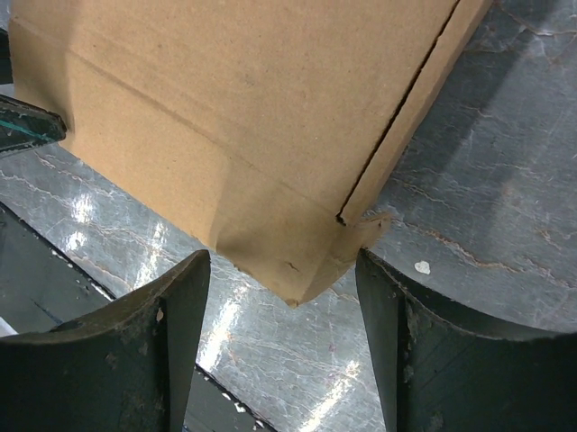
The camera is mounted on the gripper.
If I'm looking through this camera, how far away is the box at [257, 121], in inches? The camera is 4.8 inches from the box at [257, 121].
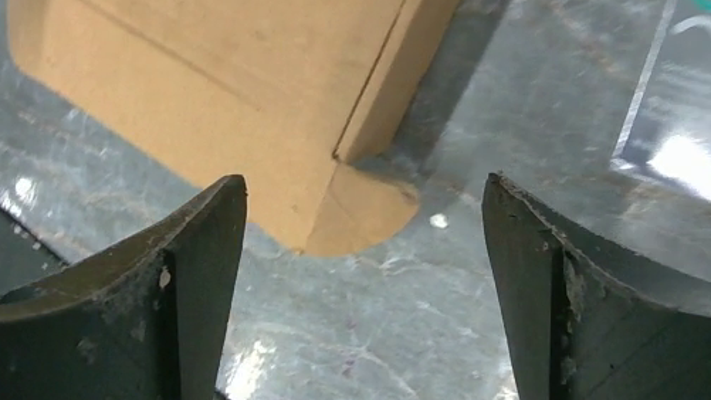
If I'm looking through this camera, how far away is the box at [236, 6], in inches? The camera is 8.6 inches from the box at [236, 6].
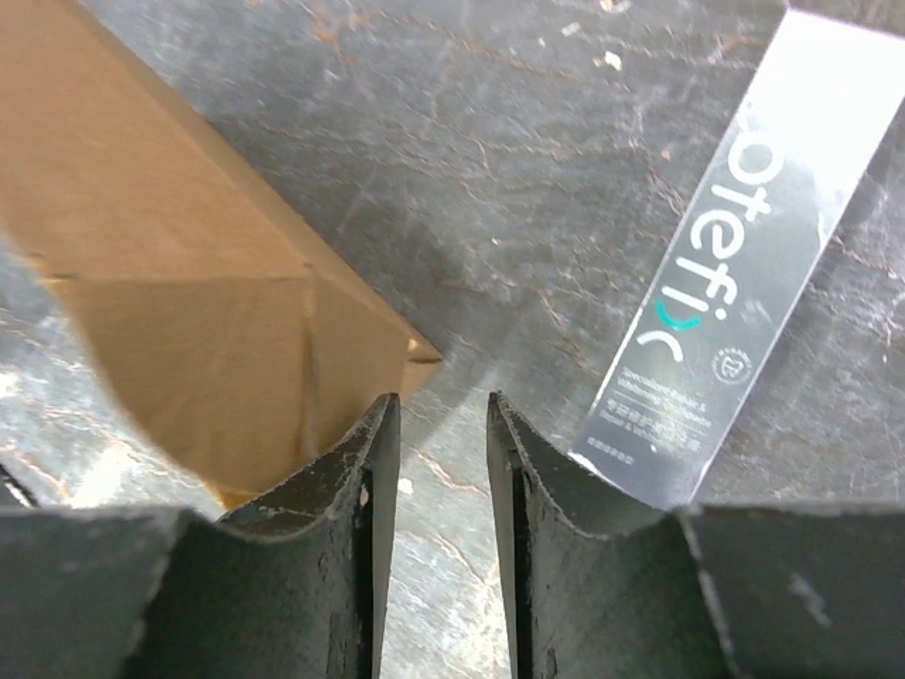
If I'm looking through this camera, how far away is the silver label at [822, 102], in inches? The camera is 6.9 inches from the silver label at [822, 102].
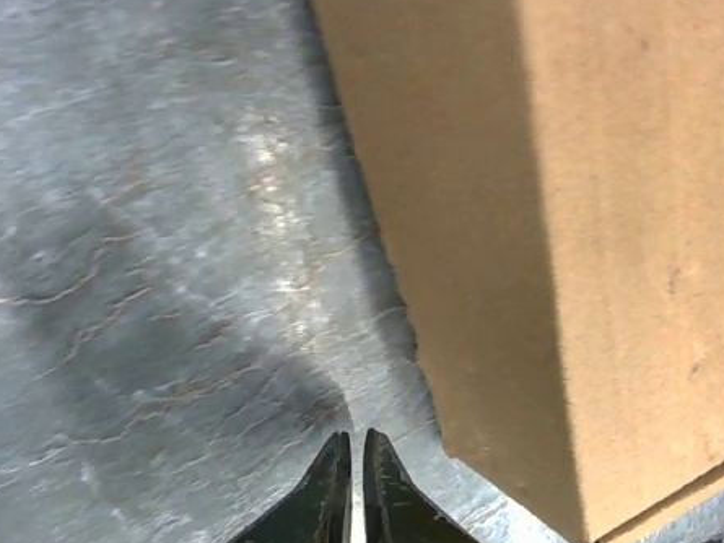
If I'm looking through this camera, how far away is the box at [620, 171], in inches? The camera is 3.8 inches from the box at [620, 171].
